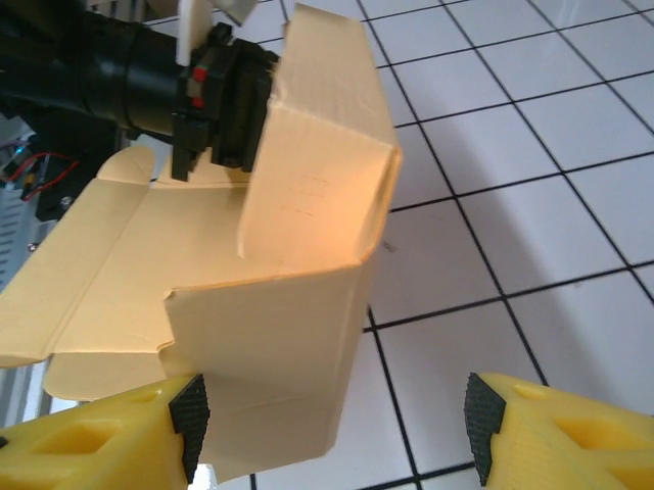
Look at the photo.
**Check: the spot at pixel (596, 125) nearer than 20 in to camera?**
Yes.

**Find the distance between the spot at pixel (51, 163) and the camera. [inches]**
15.6 in.

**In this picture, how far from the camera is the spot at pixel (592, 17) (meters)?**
0.470 m.

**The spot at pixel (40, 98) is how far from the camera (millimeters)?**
227 mm.

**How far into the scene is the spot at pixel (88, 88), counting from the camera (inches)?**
8.7 in.

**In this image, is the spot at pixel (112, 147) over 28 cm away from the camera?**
Yes.

